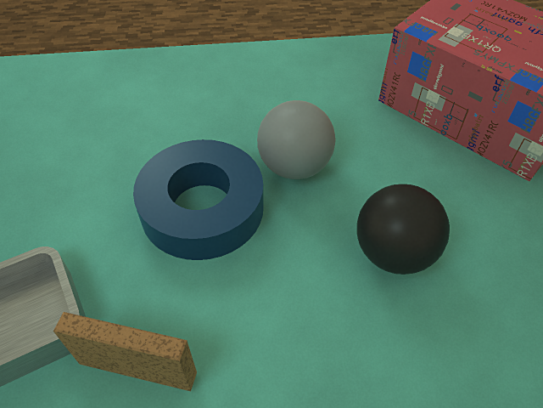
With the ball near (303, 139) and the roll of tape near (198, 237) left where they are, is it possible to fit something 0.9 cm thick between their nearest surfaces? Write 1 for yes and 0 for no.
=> 0
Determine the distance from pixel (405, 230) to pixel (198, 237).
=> 9.5 cm
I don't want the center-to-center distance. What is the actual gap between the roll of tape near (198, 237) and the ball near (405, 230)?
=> 4.9 cm
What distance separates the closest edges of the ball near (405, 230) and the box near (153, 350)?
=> 9.1 cm
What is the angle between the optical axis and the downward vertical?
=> 38°
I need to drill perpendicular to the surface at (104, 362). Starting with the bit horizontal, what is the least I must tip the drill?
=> 0°
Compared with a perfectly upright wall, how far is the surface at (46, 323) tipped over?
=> 90°
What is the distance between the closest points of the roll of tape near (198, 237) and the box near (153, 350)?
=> 5.4 cm
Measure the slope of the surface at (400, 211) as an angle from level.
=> 21°
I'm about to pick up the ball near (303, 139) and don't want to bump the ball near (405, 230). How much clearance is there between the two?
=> 3.4 cm
